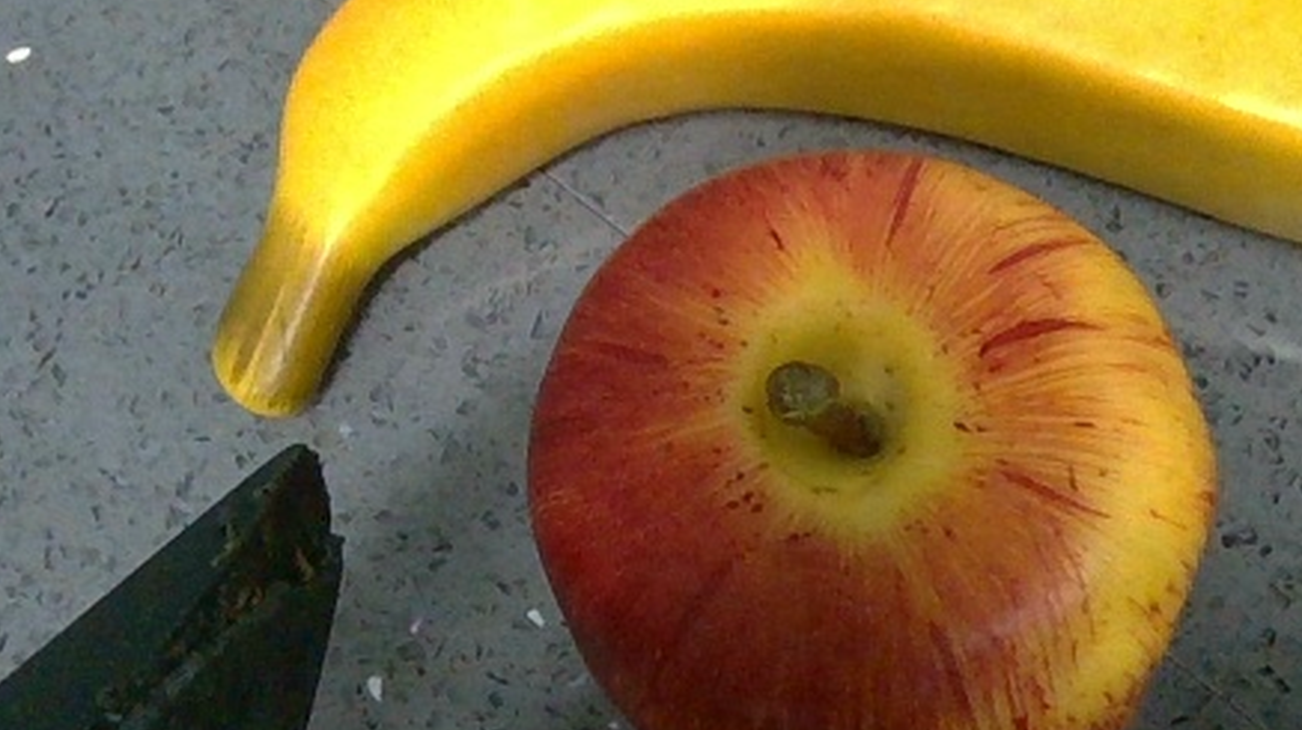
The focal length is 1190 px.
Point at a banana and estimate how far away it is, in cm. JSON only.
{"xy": [931, 28], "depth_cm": 16.5}
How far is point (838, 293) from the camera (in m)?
0.12
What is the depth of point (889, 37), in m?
0.17
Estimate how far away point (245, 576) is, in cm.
8.0
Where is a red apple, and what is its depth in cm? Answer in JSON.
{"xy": [877, 478], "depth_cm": 10.5}
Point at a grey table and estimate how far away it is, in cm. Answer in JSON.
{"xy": [13, 224], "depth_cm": 20.5}
